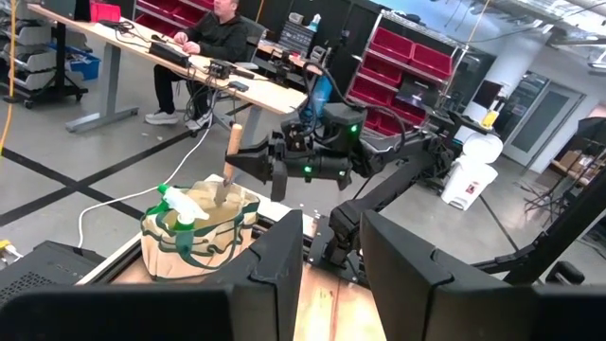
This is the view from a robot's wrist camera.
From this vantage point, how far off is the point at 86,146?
Approx. 2.22 meters.
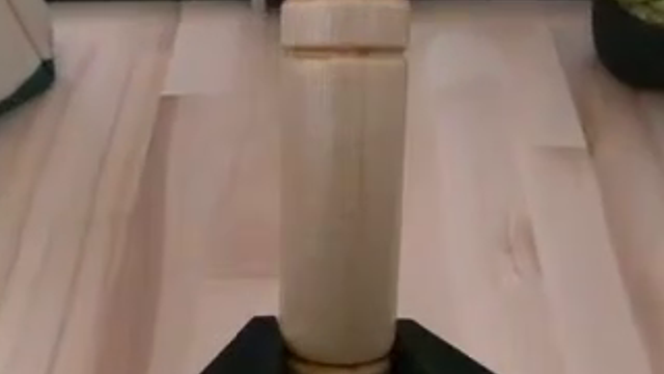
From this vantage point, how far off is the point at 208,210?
Approx. 0.39 meters.
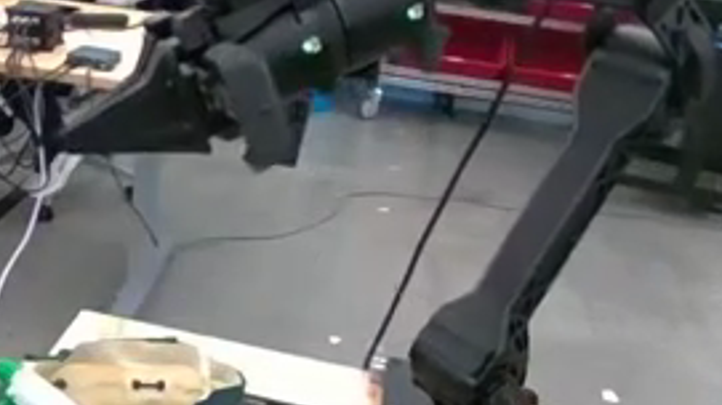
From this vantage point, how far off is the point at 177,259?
Approx. 2.88 meters.
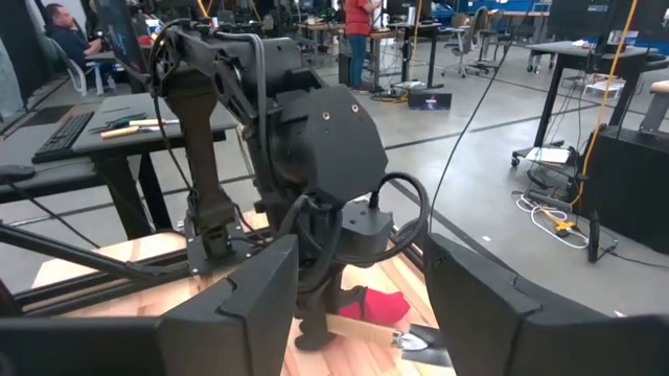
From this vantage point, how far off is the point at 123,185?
Approx. 1.05 meters.
